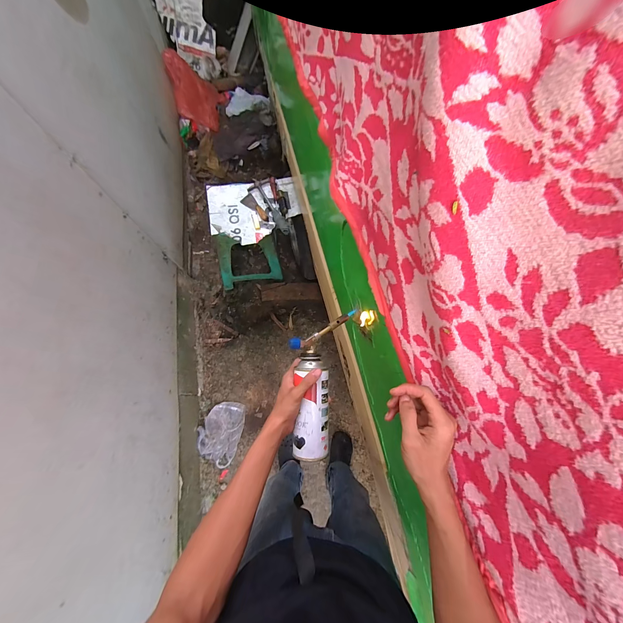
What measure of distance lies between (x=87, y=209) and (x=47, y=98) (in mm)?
240

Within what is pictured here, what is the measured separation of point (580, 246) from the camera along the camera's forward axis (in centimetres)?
19.1

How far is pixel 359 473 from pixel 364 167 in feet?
4.238

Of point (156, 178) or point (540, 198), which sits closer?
point (540, 198)

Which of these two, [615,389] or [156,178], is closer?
[615,389]

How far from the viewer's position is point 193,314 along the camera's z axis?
1.358 meters

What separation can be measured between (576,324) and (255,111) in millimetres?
1846

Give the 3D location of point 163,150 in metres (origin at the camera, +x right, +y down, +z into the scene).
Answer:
(-0.675, -0.732, 1.202)

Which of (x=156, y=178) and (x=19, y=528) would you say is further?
(x=156, y=178)

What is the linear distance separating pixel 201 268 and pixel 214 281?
0.351 ft

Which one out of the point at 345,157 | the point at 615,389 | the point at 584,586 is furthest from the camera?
the point at 345,157

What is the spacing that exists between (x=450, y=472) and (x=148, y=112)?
1.569m

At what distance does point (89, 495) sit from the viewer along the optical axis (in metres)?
0.598

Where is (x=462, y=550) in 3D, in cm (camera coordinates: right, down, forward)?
(17.4, 27.5, 30.4)

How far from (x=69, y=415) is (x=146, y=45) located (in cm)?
160.4

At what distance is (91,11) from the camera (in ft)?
2.715

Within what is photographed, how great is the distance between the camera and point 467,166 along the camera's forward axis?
0.765ft

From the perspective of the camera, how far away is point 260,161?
5.237ft

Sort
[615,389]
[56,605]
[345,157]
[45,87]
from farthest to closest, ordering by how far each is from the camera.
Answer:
[45,87] > [56,605] > [345,157] > [615,389]

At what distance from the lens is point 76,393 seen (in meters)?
0.614

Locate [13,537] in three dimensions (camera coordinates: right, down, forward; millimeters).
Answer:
(-504, 381, 446)

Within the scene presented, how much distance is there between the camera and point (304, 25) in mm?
519

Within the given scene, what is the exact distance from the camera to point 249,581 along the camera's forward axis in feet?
1.203
